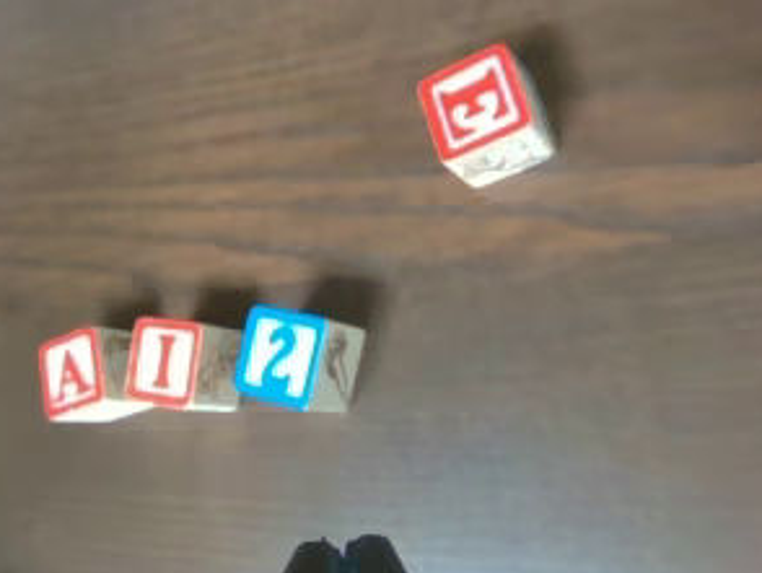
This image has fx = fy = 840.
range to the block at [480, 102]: 253 mm.
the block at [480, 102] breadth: 33 mm.
